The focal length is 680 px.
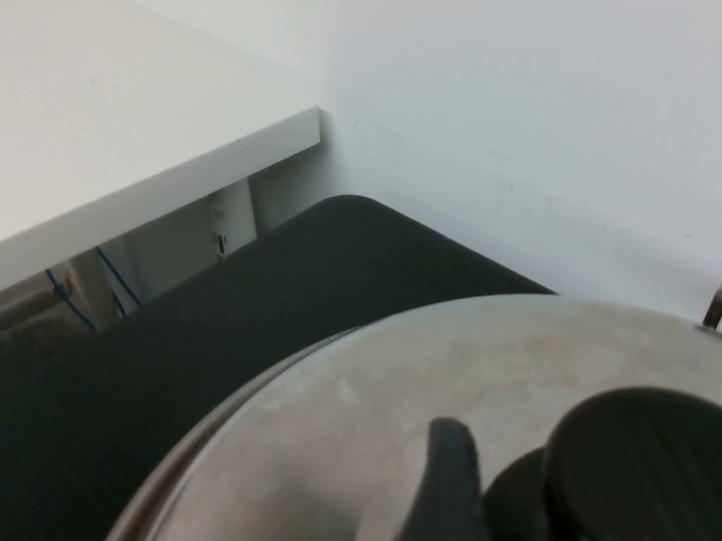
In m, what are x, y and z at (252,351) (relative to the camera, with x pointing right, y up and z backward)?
(-0.063, -0.039, -0.401)

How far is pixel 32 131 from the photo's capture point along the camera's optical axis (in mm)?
552

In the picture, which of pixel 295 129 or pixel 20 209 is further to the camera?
pixel 295 129

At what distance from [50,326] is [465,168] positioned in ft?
3.918

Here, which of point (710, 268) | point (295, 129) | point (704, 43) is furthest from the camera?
point (295, 129)

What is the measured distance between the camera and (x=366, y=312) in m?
0.425

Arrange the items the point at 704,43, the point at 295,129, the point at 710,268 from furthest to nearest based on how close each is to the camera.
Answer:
the point at 295,129 → the point at 710,268 → the point at 704,43

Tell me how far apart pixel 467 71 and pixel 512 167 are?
0.071 m

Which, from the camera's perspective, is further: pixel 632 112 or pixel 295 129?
pixel 295 129

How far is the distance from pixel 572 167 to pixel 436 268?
0.353 ft

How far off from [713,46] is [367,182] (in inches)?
11.88

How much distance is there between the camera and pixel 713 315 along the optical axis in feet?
1.355

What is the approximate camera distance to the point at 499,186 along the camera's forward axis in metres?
0.488

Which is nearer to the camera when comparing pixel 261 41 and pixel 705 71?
pixel 705 71

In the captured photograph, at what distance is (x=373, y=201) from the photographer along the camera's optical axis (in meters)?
0.522

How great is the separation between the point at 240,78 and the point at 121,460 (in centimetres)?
39.8

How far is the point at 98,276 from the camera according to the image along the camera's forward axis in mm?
1060

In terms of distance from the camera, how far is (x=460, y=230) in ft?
1.759

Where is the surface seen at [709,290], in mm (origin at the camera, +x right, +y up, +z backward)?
(208, -3, -411)

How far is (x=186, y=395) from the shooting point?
376 mm

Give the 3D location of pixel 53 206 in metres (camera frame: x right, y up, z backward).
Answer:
(-0.209, 0.054, -0.473)

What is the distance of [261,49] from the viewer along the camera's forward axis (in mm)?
614

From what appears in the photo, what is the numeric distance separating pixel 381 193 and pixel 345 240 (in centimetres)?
11.7
